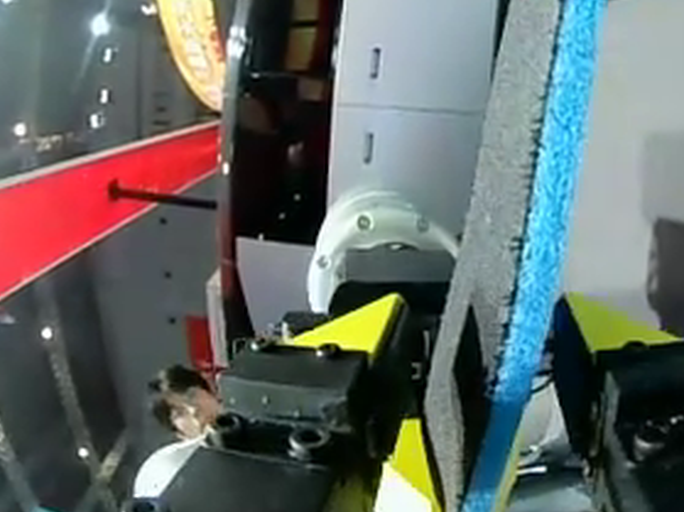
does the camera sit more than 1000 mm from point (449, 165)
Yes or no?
yes
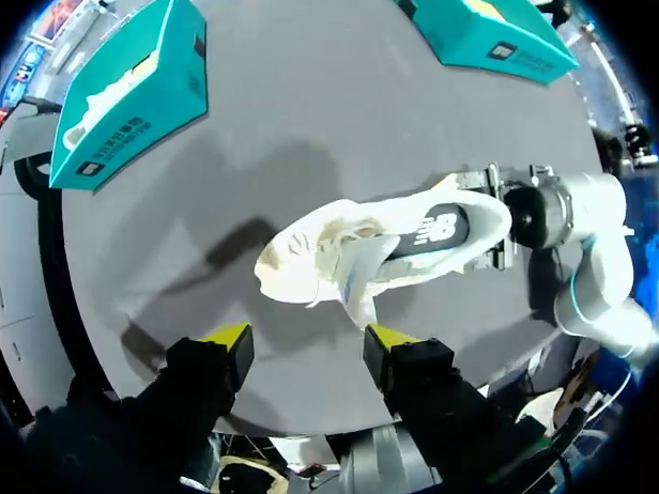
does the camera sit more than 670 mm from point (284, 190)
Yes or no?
no
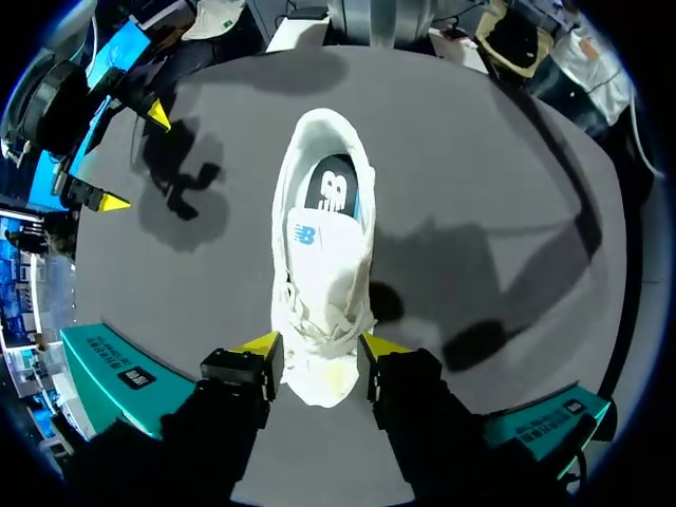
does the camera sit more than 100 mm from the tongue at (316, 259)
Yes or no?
yes
